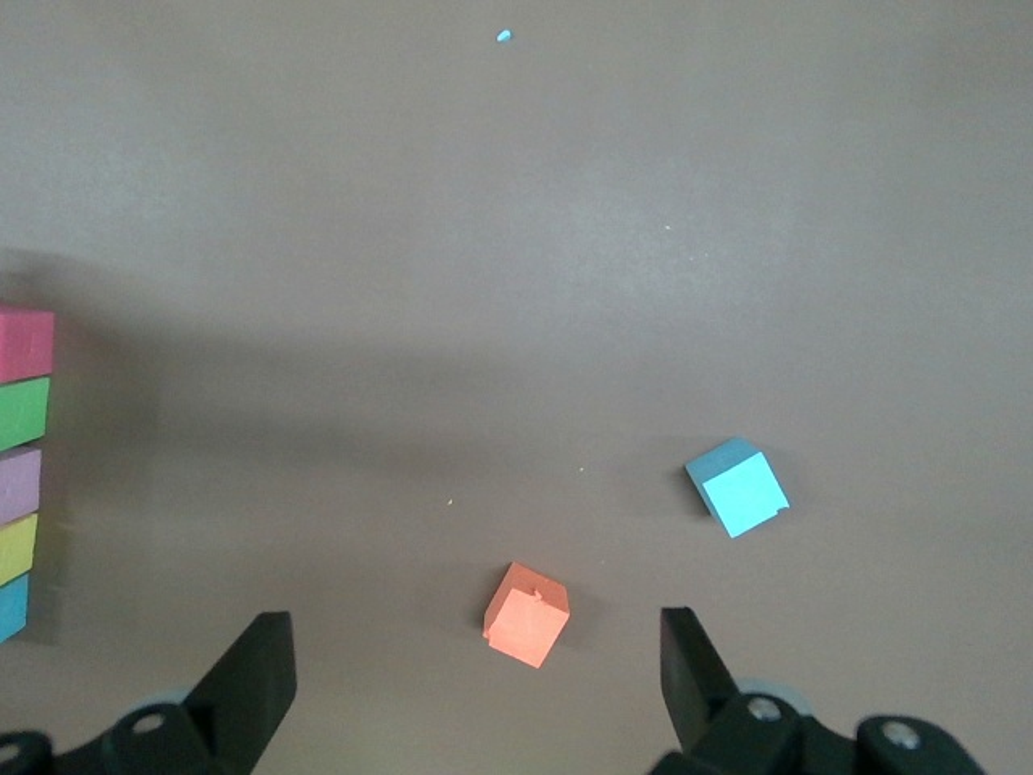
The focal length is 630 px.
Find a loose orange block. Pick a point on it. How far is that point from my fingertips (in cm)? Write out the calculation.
Where the fingertips would meet: at (479, 617), depth ≈ 16.4 cm
Loose orange block: at (528, 615), depth ≈ 56.6 cm
Forward = object depth − fingertip depth = 56.6 − 16.4 = 40.2 cm
Right of the fingertips ≈ 1.8 cm
Down from the fingertips ≈ 14.5 cm
Straight-line distance = √(forward² + right² + down²) = √(40.2² + 1.8² + 14.5²) = 42.8 cm
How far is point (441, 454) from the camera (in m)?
0.603
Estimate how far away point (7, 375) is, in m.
0.536
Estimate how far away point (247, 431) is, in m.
0.600
